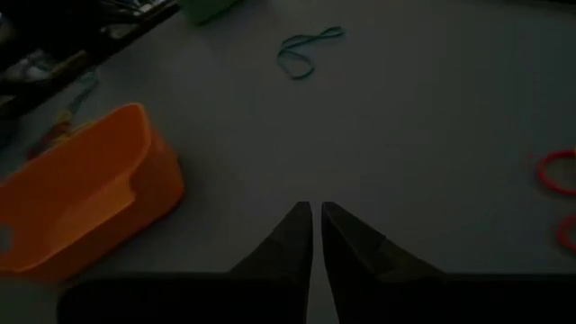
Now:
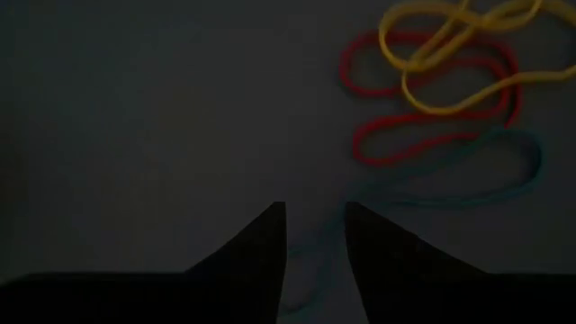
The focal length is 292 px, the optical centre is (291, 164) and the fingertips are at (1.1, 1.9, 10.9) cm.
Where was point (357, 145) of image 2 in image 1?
[562, 231]
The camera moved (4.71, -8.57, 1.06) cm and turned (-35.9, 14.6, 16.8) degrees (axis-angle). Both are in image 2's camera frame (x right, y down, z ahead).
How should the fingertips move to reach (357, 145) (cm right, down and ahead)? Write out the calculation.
Same point in image 1: (562, 231)
Lens distortion: small
Without the rotation = (562, 231) rotated by (35.9, -14.6, -16.8) degrees = (453, -24)
Shift in y = -24 - 145 = -169 px
Pixels from centre = -24 - 164 = -188 px
Depth = (focal length · move down - pixels from centre · move ahead) / shift = (292 · (-8.57) - (-188) · 1.06) / (-169) = (-2502.44 - (-199.28)) / (-169) = -2303.16 / (-169) = 13.6 cm
Right of the camera = (x - centre x) · depth / focal length = (357 - 291) · 13.6 / 292 = 3.1 cm
Down from the camera = (y - centre y) · depth / focal length = (145 - 164) · 13.6 / 292 = -0.9 cm
From the fingertips = (right, down, depth) - fingertips = (3.1, -0.9, 13.6) - (1.1, 1.9, 10.9) = (2.0, -2.8, 2.7) cm
Would closing now pinch that exact spot? no
